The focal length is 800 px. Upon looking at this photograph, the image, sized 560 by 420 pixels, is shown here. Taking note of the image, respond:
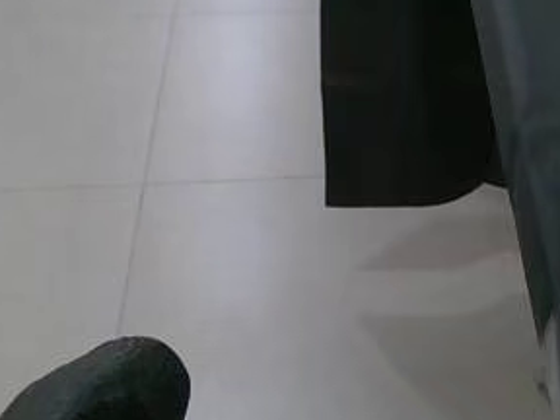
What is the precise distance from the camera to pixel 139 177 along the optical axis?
1.259 meters

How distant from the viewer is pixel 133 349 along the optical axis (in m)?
0.096

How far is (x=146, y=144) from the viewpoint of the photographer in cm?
132.1

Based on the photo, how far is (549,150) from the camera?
0.202 m
